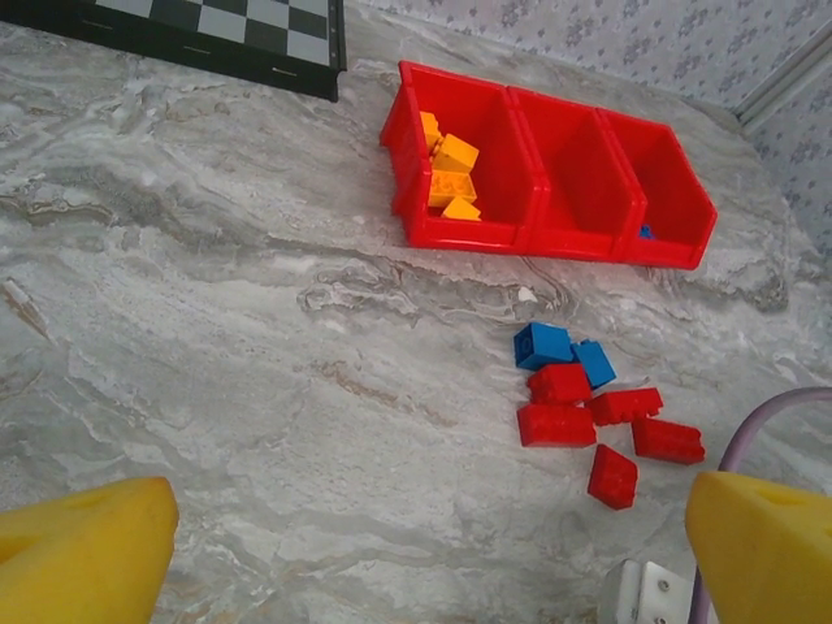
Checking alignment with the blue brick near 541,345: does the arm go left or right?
From what I can see, right.
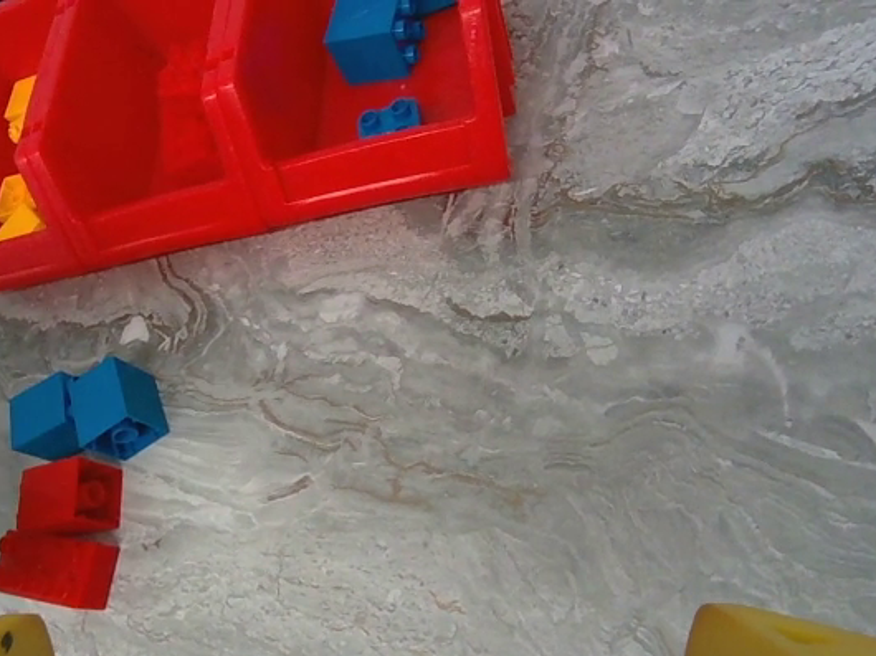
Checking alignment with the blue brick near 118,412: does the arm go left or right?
From what I can see, left.
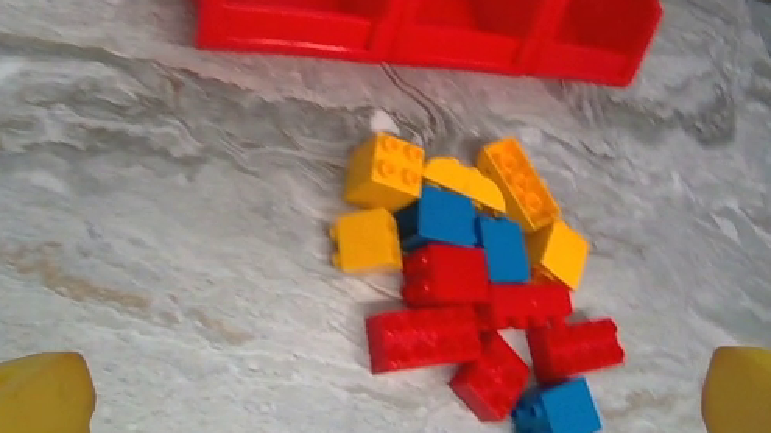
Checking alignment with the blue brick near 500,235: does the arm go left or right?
From what I can see, right.
